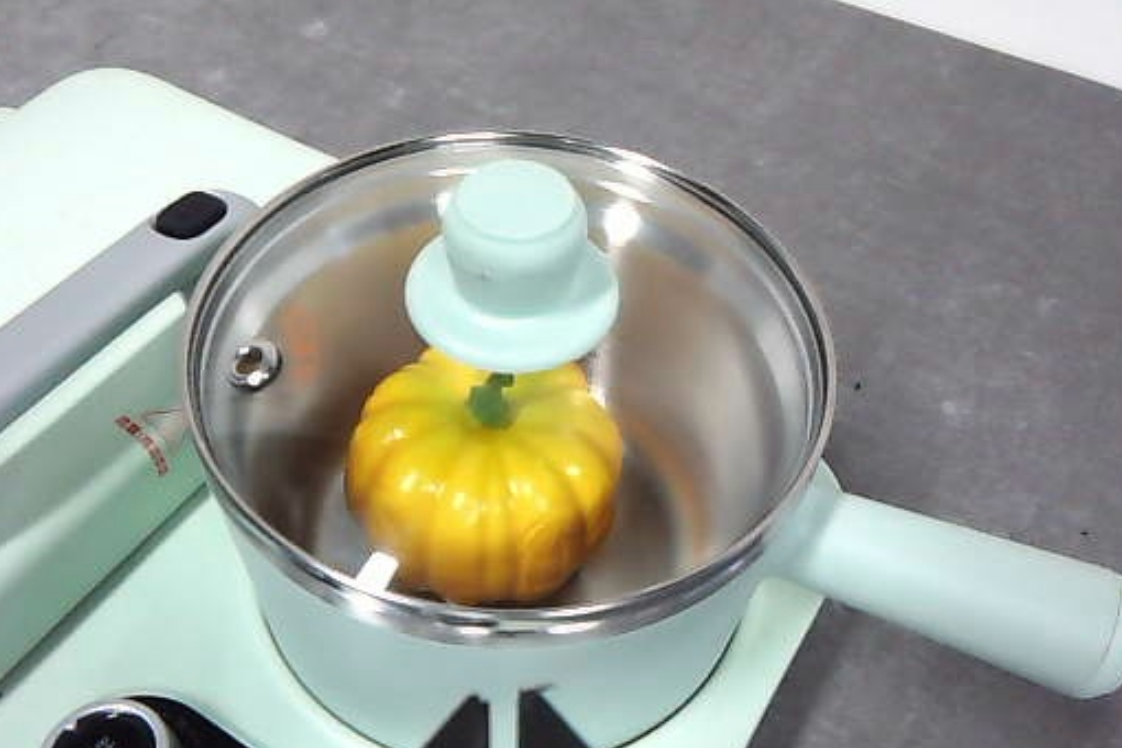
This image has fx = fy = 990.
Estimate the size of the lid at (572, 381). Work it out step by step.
Actual size ≈ 15.2 cm
Endpoints: (190, 391), (830, 375)
Size in pixels = sqrt((830 - 190)^2 + (391 - 375)^2) = 640 px
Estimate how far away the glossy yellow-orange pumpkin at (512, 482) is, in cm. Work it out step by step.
Actual size ≈ 7.5 cm
Endpoints: (348, 467), (613, 492)
Size in pixels = sqrt((613 - 348)^2 + (492 - 467)^2) = 266 px
Distance from the camera = focal length * actual size / size in pixels = 990 * 7.5 / 266 = 27.9 cm
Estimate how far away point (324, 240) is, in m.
0.27
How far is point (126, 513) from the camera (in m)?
0.30
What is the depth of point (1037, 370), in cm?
43.4
